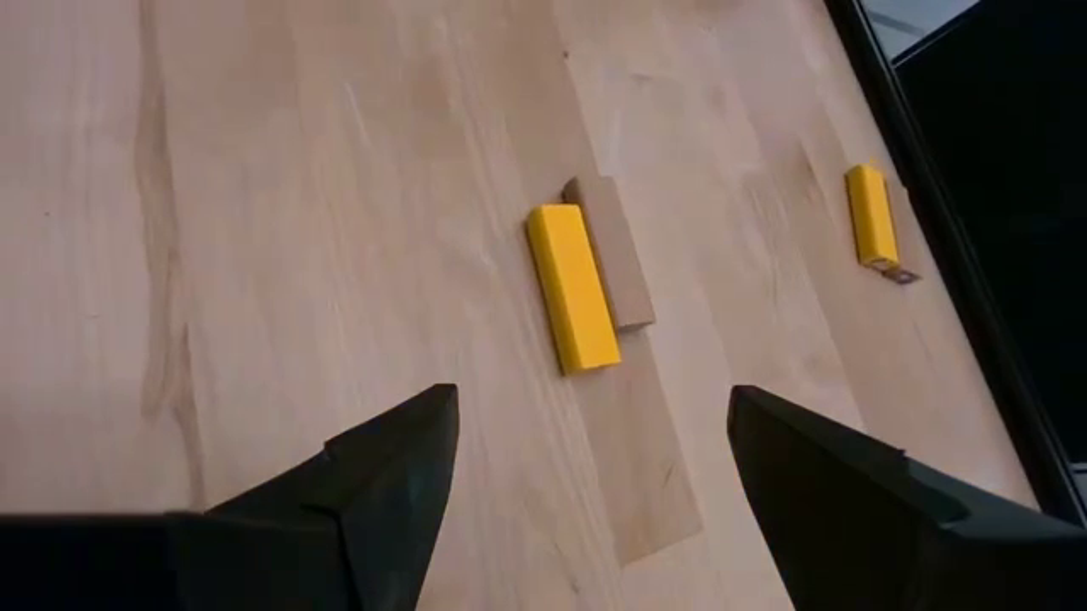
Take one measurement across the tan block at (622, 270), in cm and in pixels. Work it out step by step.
Physical size ≈ 7.8 cm
Edges: (581, 173), (645, 325)
Apparent size = √((645 - 581)² + (325 - 173)²) = 165 px
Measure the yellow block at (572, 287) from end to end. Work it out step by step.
Physical size ≈ 7.5 cm
Edges: (552, 204), (592, 369)
Apparent size = √((592 - 552)² + (369 - 204)²) = 170 px
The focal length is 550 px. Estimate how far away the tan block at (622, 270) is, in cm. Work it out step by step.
Depth = focal length × physical size / apparent size = 550 × 7.8 / 165 = 26.0 cm
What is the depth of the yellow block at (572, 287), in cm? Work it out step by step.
Depth = focal length × physical size / apparent size = 550 × 7.5 / 170 = 24.3 cm
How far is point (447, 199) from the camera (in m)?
0.240
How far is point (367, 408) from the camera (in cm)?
19.7
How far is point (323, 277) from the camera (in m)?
0.205
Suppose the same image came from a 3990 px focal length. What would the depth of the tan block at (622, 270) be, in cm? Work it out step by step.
Depth = focal length × physical size / apparent size = 3990 × 7.8 / 165 = 188.6 cm
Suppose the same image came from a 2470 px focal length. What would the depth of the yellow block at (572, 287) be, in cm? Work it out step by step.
Depth = focal length × physical size / apparent size = 2470 × 7.5 / 170 = 109.0 cm
